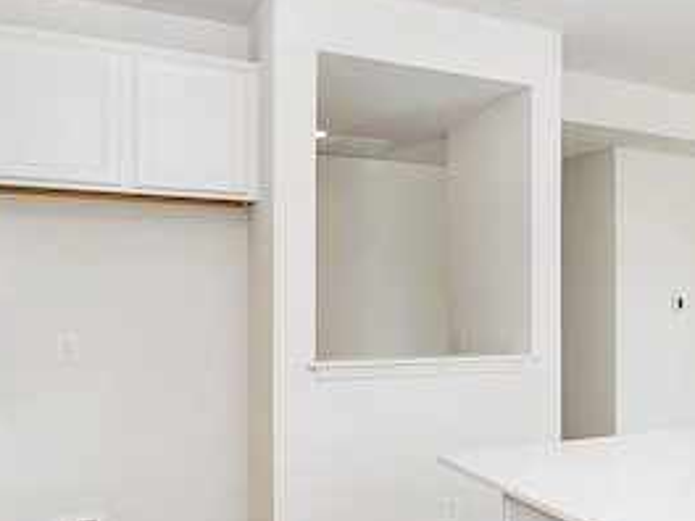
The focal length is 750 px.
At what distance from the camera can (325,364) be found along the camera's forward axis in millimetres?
3208

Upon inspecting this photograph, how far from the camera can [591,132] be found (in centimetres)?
446

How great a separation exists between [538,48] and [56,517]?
304 centimetres

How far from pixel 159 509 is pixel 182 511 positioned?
10 cm

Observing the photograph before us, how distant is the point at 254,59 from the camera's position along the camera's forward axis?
3663 millimetres

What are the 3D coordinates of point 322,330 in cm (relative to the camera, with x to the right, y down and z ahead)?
(-12, 44, 485)

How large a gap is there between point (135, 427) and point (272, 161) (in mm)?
1418

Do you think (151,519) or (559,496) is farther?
(151,519)

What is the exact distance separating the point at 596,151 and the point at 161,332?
301 centimetres

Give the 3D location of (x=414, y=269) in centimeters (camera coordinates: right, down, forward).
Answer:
(48, 7, 507)

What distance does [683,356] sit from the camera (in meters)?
4.83

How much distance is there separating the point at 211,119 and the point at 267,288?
762mm

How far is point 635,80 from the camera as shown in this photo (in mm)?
4303

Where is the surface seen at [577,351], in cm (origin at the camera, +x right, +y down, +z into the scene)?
(165, 65, 509)

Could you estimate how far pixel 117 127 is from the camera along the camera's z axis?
3342mm

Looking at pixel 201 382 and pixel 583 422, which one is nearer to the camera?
pixel 201 382

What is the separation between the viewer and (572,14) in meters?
3.37

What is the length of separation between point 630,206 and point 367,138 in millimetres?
1789

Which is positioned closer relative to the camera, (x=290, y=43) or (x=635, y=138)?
(x=290, y=43)

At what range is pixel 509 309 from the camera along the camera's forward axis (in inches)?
144

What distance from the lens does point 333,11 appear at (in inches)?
129

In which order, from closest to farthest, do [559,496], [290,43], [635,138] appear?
[559,496], [290,43], [635,138]

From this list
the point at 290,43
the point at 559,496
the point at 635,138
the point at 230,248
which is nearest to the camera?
the point at 559,496
